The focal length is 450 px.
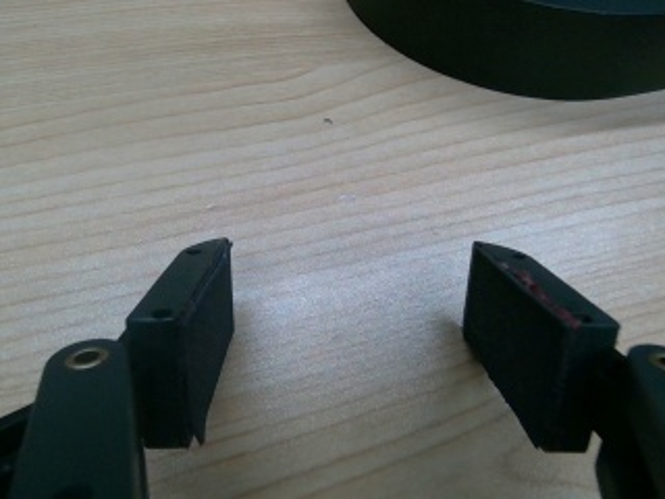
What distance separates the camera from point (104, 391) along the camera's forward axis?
55 mm

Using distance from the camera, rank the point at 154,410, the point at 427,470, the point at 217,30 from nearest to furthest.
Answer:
the point at 154,410 → the point at 427,470 → the point at 217,30

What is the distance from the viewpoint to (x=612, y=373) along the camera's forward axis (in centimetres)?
6.9

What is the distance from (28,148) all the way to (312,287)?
9.7 cm

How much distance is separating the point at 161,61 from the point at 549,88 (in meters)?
0.130

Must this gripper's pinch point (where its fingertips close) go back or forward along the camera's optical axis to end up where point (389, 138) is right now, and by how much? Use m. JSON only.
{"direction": "forward", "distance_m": 0.026}

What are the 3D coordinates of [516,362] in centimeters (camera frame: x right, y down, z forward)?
(3.2, 2.0, 7.9)

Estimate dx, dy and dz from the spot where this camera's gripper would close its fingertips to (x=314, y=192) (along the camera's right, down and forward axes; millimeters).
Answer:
(-8, -24, 14)

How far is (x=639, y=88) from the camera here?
15.3 cm

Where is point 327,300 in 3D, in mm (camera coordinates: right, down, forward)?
(-1, 13, 111)

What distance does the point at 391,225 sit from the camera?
0.124m

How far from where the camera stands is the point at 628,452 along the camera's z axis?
0.062 meters

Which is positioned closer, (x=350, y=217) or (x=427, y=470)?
(x=427, y=470)

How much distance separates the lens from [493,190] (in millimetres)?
132

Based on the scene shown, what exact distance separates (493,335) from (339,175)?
0.215ft

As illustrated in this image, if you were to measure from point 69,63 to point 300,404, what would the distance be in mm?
138

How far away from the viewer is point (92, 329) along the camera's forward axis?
104mm

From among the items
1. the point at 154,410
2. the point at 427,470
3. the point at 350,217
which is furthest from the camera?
the point at 350,217

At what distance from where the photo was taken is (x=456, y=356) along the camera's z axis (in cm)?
10.6

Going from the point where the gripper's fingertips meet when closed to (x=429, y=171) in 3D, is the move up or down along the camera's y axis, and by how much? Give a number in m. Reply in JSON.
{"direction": "up", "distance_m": 0.030}

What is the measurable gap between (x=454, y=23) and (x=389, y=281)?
0.086 metres

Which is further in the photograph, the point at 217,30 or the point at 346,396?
the point at 217,30

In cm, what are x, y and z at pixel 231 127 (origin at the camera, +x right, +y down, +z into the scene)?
(-3.1, -3.8, 13.9)

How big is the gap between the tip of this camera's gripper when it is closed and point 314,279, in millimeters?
8

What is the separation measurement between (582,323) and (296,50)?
0.132 m

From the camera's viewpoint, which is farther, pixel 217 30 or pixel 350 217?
pixel 217 30

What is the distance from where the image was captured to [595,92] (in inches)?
5.93
